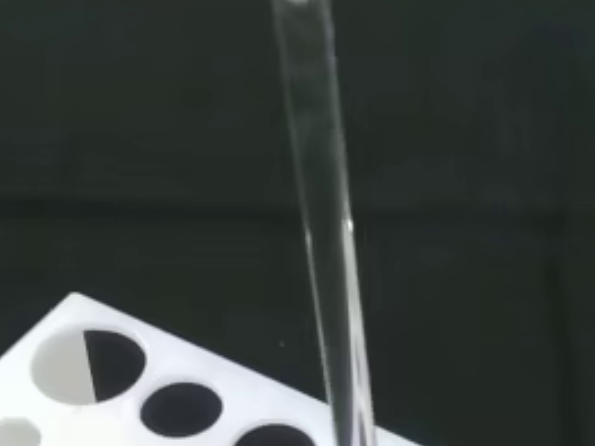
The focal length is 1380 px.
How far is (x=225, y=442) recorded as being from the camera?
0.342 m

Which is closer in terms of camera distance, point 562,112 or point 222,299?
point 222,299

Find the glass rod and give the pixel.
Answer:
[331,336]

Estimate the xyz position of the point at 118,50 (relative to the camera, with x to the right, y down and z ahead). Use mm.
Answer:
(-84, -81, 654)

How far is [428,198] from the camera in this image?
1.844 ft

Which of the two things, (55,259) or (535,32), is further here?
(535,32)

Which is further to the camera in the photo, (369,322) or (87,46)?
(87,46)

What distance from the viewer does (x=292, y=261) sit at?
0.533m

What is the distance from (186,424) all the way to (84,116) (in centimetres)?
27.3

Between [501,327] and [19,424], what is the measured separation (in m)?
0.210

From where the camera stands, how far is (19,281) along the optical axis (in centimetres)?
52.6

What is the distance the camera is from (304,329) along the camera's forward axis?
0.504m

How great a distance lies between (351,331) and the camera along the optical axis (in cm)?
23.6

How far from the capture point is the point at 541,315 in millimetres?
507

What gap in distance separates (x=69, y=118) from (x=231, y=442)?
299 millimetres

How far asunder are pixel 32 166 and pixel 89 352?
0.712 feet

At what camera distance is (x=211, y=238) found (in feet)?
1.787

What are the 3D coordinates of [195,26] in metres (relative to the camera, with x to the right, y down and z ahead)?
(-0.049, -0.095, 0.670)
